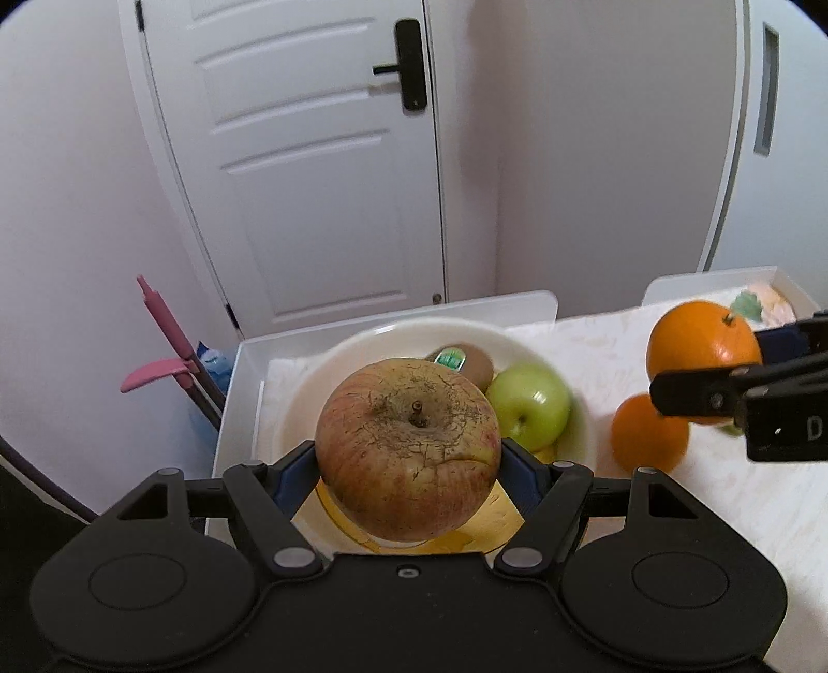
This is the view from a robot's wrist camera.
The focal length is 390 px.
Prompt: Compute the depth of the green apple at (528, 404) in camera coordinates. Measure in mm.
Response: 216 mm

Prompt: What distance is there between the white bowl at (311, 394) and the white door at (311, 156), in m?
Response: 0.942 m

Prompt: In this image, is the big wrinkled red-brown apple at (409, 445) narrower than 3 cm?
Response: No

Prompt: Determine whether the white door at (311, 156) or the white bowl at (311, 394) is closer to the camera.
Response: The white bowl

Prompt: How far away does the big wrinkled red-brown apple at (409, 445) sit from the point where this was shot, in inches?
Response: 4.6 in

